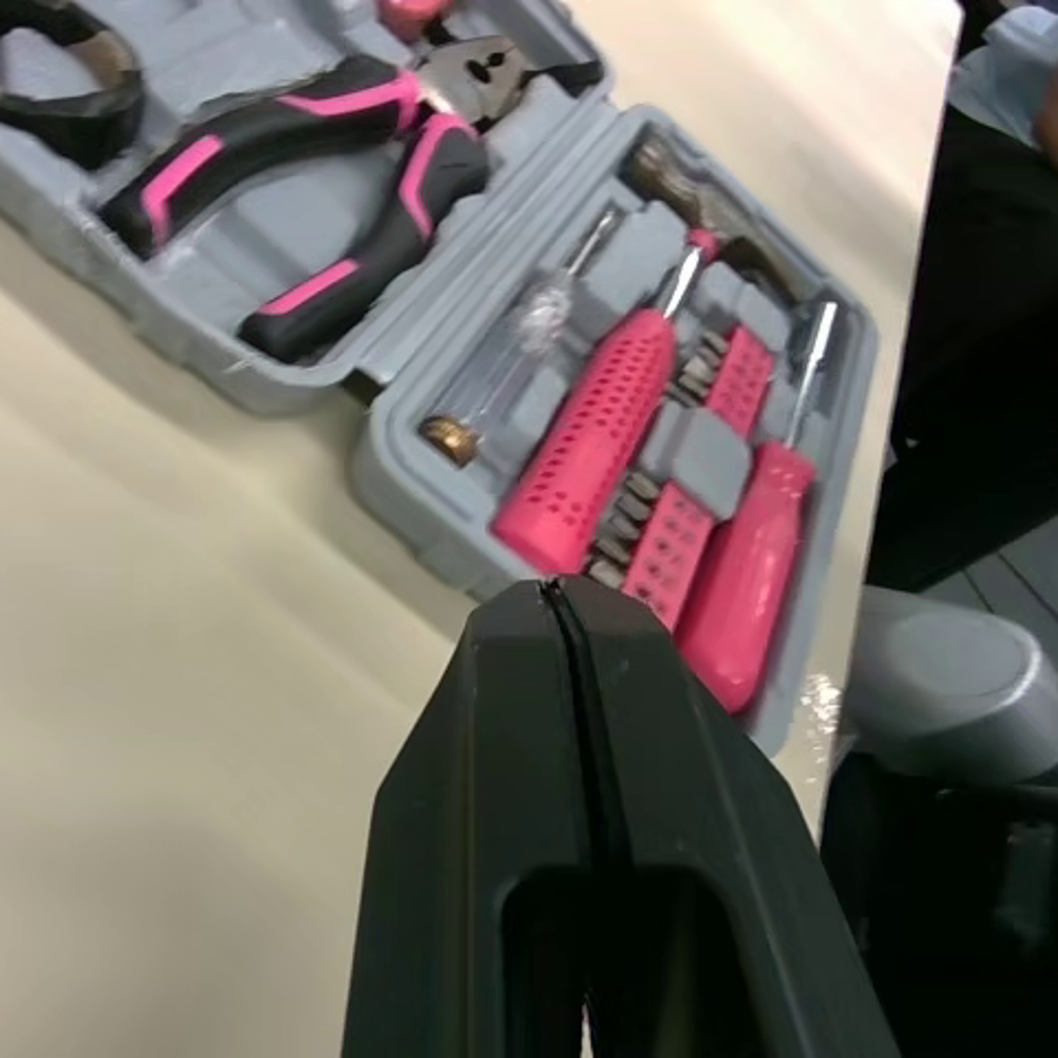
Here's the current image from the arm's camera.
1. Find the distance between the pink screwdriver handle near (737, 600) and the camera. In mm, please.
211 mm
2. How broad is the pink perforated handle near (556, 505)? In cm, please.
2.1 cm
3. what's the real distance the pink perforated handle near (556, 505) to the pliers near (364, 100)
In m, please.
0.118 m
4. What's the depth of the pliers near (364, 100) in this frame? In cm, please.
22.3 cm
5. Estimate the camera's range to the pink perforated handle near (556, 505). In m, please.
0.196 m
